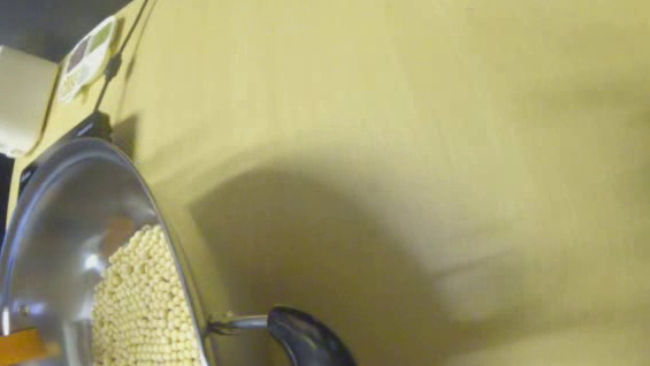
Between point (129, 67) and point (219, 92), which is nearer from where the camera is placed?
point (219, 92)

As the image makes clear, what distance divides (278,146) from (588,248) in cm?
24.7

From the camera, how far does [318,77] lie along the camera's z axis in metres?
0.31

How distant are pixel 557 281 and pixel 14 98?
863 millimetres

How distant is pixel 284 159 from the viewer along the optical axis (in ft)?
0.98

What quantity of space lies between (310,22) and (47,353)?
42.8 centimetres

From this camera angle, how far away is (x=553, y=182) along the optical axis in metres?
0.20

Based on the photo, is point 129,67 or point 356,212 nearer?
point 356,212

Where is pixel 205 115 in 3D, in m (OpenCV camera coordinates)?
(-0.121, -0.081, 0.360)

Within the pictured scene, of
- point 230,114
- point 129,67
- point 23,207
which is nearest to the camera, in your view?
point 23,207

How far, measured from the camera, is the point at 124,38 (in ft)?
1.67

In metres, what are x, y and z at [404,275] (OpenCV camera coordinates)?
(0.053, 0.067, 0.231)

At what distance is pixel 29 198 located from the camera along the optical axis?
23.0cm

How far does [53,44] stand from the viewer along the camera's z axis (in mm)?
576

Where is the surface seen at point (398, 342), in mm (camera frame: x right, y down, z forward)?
(51, 116, 218)

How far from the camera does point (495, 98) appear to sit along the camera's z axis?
0.769 feet

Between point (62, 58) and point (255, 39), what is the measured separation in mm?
599

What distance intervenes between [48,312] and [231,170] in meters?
0.23

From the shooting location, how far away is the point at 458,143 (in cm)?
23.9

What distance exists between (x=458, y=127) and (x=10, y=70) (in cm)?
79.9

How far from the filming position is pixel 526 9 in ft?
0.78

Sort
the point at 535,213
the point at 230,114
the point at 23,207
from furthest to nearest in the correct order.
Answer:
1. the point at 230,114
2. the point at 23,207
3. the point at 535,213

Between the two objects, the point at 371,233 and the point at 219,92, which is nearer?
the point at 371,233
